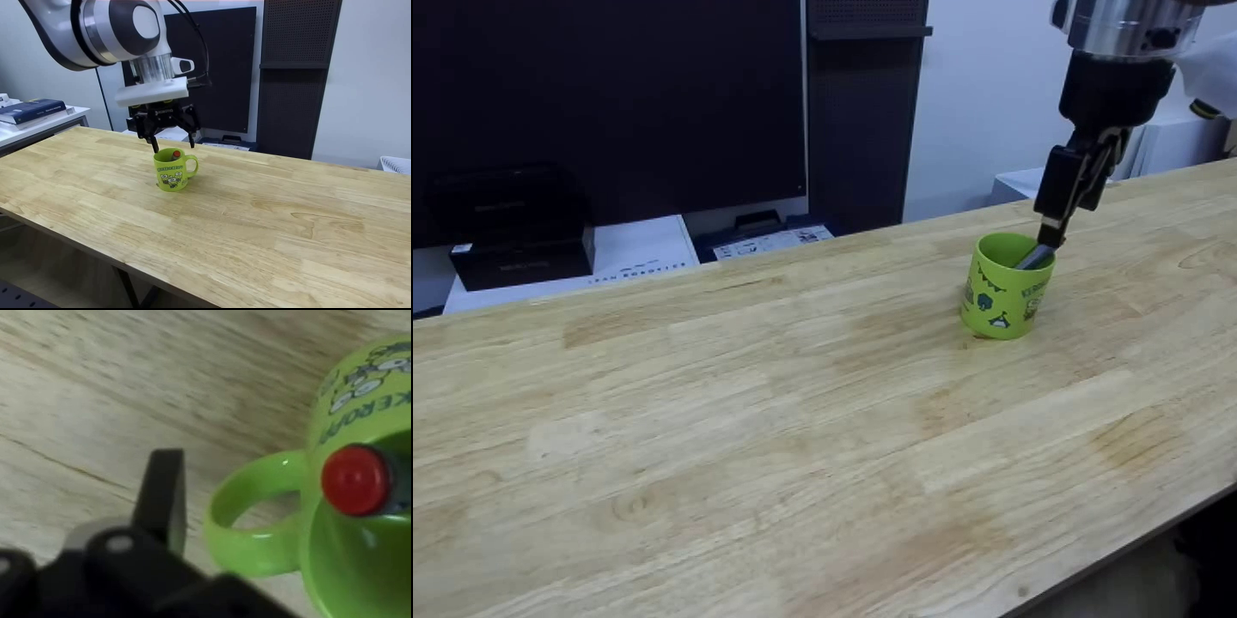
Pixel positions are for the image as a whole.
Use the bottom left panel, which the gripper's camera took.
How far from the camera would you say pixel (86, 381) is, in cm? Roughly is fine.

30

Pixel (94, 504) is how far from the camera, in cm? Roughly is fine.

32

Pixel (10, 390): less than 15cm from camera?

No.

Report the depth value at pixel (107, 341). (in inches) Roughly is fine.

11

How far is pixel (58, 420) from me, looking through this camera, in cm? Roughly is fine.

31

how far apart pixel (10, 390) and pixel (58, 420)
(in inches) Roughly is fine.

1

